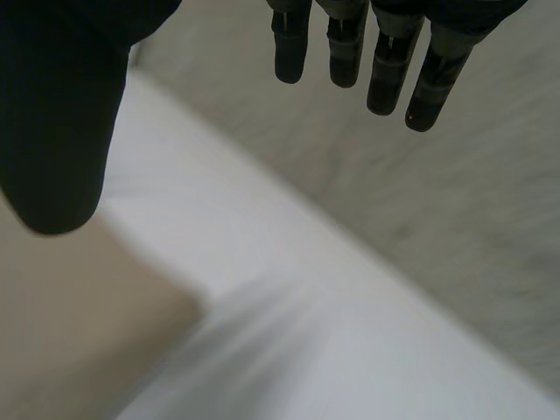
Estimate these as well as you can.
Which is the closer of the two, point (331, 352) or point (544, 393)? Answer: point (331, 352)
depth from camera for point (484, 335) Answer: about 57.4 centimetres
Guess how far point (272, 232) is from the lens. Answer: about 54.0 centimetres
